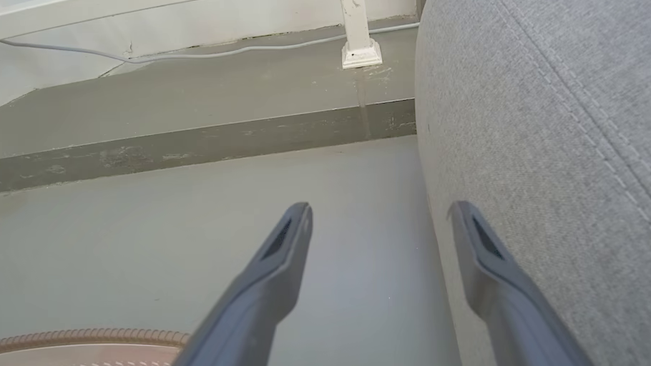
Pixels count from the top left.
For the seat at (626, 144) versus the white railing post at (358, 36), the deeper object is the white railing post.
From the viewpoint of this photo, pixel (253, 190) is 571 mm away.
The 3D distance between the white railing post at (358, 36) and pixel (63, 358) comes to 567 mm.
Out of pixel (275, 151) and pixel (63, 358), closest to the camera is pixel (63, 358).
